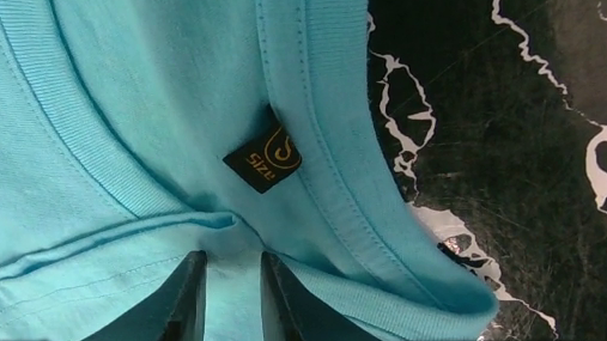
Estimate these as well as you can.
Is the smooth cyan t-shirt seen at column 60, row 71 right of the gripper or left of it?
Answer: left
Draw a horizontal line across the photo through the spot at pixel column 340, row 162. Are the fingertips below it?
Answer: yes
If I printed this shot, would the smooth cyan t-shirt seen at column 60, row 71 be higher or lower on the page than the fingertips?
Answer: higher
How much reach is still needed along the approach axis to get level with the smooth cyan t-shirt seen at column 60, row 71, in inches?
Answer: 1.2
